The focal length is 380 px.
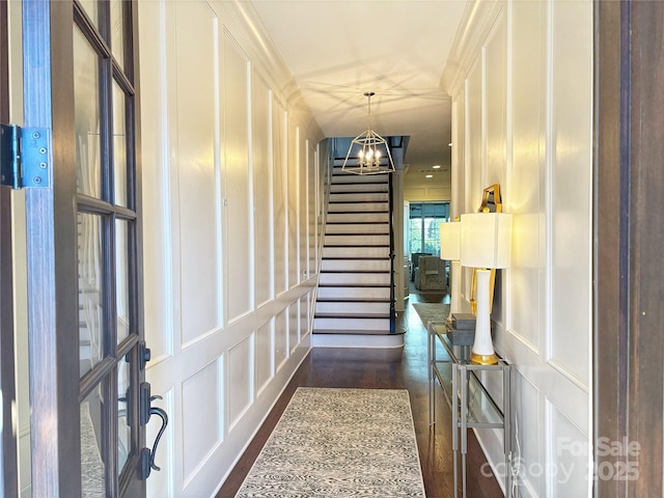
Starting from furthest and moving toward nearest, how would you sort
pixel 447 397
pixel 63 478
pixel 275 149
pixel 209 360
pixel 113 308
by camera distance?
pixel 275 149 → pixel 447 397 → pixel 209 360 → pixel 113 308 → pixel 63 478

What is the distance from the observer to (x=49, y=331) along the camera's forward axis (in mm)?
599

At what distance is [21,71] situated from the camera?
64 centimetres

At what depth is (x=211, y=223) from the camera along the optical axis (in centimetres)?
208

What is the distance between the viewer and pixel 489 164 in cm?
238

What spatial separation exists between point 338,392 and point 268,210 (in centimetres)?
186

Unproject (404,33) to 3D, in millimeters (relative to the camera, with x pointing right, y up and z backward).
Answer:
(523, 1563, -2766)

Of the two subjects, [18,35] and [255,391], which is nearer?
[18,35]

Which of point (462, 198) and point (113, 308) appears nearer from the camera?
point (113, 308)

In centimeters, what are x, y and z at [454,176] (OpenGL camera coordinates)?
(118, 69, -366)

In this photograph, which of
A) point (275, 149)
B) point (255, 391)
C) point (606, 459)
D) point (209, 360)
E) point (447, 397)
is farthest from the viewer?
point (275, 149)

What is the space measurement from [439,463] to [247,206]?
2100mm

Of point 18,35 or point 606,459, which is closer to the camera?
point 18,35

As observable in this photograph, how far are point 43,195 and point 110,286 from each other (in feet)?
1.16

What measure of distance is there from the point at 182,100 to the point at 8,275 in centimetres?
139

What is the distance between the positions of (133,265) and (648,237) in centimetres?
120

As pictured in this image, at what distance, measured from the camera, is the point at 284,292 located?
12.3ft

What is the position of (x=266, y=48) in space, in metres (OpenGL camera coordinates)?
(-0.49, 1.50, -2.84)

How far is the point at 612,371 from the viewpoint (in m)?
0.74

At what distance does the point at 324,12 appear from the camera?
8.20 ft

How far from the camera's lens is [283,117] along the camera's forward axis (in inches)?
145

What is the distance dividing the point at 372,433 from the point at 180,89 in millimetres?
2550

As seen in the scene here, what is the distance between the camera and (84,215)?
79cm
